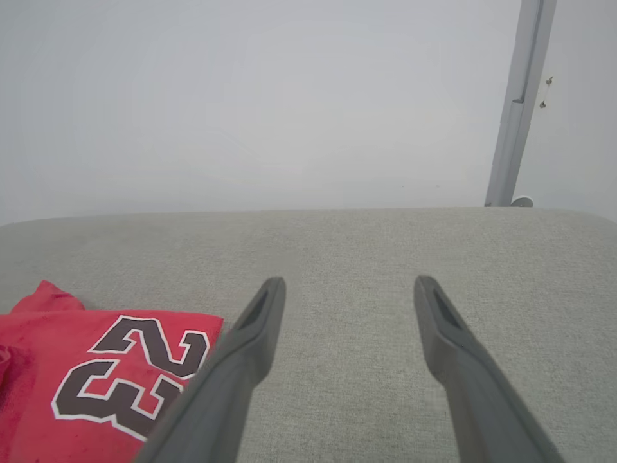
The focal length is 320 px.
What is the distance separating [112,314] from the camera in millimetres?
290

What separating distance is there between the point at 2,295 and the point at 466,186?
730 millimetres

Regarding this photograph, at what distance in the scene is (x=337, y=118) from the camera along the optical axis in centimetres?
56.5

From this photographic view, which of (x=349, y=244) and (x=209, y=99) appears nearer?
(x=349, y=244)

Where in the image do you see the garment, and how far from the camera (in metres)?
(60, 373), 0.231 metres

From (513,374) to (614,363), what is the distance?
0.269ft

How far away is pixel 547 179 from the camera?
23.60 inches

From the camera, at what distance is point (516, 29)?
448 millimetres

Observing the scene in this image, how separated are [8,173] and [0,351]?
693 millimetres

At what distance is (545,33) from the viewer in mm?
461

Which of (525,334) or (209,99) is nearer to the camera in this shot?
(525,334)

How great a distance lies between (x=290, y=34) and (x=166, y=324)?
458mm

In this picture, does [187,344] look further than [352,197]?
No

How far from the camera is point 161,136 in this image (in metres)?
0.639

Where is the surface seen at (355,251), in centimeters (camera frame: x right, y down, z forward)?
(5.5, 2.4, 37.5)

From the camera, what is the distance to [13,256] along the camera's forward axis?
0.520m

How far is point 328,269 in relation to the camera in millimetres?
354

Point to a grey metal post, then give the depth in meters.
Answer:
(520, 103), 0.527 meters

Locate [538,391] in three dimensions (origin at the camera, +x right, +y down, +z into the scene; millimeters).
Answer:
(167, 117, 213)
